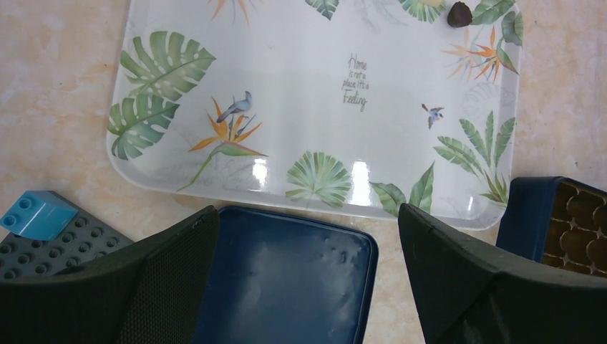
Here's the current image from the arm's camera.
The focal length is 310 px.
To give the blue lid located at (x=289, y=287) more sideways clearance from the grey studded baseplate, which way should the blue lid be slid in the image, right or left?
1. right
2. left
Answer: 1.
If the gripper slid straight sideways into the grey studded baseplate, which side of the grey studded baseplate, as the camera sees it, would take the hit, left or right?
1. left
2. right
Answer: 2.
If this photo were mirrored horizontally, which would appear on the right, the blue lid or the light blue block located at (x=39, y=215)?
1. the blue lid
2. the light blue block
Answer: 2.
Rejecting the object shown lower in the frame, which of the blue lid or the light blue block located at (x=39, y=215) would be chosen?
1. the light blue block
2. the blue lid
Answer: 1.
